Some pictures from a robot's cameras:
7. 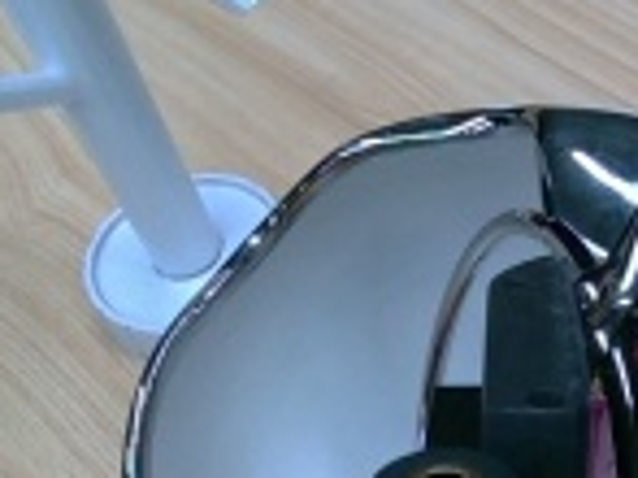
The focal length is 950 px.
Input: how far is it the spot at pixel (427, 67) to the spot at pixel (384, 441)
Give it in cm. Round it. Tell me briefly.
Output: Close to 17 cm.
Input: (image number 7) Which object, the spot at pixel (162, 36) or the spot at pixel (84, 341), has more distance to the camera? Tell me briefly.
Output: Probably the spot at pixel (162, 36).
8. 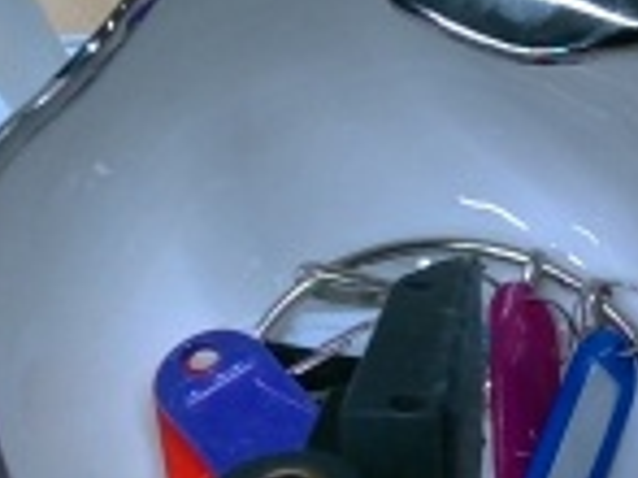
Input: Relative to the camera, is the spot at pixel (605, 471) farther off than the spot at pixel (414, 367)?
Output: Yes.
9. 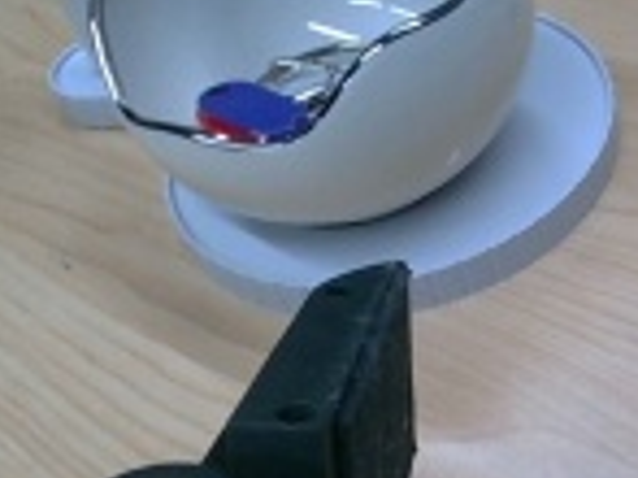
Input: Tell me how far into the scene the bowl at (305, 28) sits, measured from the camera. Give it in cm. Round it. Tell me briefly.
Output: It's 36 cm away.
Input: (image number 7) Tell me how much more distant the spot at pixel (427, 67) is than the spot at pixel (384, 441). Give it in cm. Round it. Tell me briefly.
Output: That's about 13 cm.
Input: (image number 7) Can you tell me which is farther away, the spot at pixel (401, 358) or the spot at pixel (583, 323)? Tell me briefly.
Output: The spot at pixel (401, 358) sits farther back.
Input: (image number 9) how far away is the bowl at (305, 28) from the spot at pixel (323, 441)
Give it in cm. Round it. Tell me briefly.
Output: The distance is about 30 cm.
